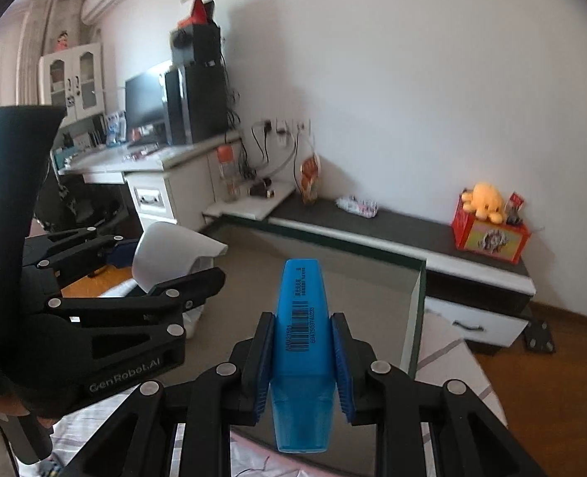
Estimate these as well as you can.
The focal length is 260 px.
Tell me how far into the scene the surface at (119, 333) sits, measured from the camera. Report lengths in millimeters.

Its depth is about 77 millimeters.

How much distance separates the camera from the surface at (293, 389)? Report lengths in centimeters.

Around 8.1 centimeters.

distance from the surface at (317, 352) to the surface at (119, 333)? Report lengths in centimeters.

Close to 7.9 centimeters.

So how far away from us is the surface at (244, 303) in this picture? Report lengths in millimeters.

That's 286 millimeters.

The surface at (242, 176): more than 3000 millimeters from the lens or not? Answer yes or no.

No

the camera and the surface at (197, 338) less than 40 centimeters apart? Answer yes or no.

Yes

